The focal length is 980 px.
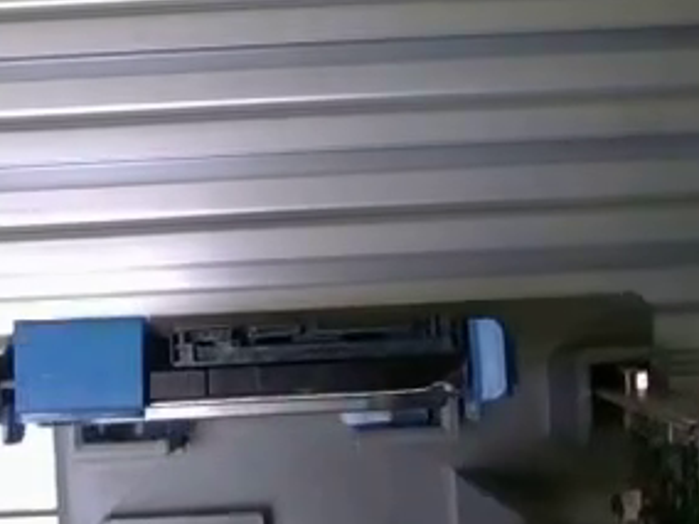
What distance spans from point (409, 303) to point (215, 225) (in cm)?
7.6

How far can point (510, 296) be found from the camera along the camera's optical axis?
358 mm

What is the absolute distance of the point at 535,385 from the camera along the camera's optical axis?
350 mm

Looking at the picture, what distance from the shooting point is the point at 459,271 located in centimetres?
35.9

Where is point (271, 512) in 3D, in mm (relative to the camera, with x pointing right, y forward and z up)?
(-28, 340, -90)

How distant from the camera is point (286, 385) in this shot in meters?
0.20

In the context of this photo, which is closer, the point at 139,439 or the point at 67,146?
the point at 139,439

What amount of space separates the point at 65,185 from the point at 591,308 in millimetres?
197

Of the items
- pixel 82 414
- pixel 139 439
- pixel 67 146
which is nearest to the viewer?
pixel 82 414

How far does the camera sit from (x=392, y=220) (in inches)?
14.21

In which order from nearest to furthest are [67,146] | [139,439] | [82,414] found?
1. [82,414]
2. [139,439]
3. [67,146]

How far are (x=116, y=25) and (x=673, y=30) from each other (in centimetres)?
20.3

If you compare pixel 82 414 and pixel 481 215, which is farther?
pixel 481 215

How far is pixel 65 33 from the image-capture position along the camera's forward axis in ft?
1.19

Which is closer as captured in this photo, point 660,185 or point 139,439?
point 139,439

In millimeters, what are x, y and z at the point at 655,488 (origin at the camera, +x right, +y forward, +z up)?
(95, 298, -70)

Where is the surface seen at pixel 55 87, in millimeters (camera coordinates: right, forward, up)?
(-108, 362, 63)

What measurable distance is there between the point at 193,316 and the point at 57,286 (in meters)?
0.05

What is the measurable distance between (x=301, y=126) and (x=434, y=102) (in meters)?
0.05

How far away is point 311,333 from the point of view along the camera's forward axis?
0.20 m

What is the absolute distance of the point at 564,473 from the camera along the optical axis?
347mm

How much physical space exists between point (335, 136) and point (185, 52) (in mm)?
63

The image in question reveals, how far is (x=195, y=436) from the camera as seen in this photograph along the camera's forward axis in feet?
1.12
